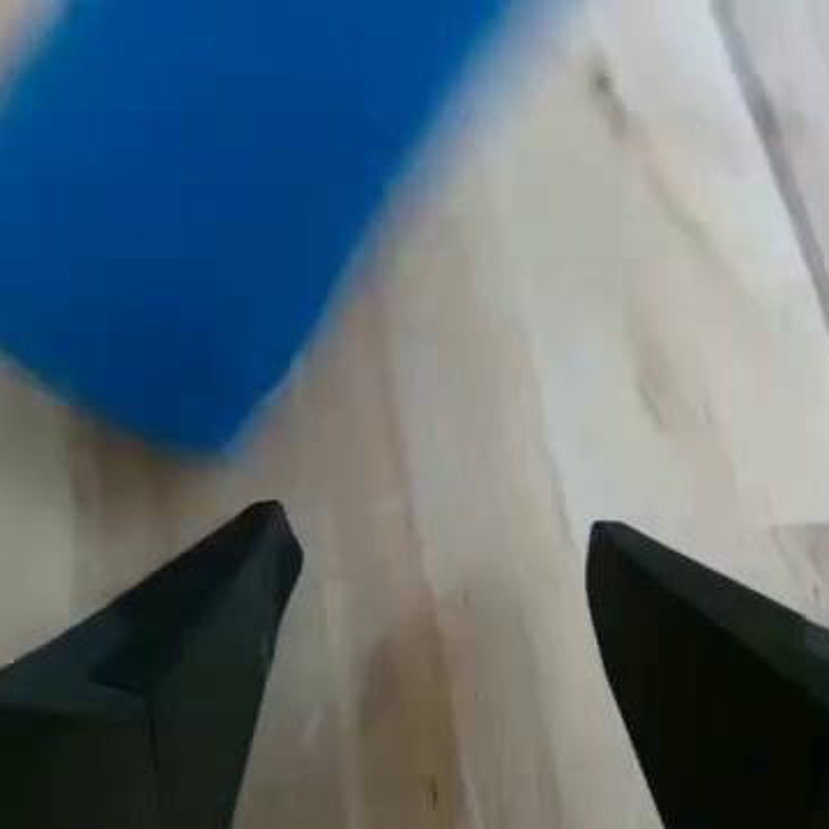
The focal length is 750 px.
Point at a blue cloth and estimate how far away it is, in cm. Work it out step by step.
Position in the image: (150, 206)
Opposite edges: (32, 48), (357, 241)
Span in pixels = √((357 − 32)² + (241 − 48)²) = 378 px
Real span ≈ 3.8 cm
Distance from the camera = focal length × real span / span in pixels = 750 × 3.8 / 378 = 7.5 cm
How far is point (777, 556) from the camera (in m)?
0.15
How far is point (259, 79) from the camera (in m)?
0.08
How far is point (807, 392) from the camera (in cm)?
16.7
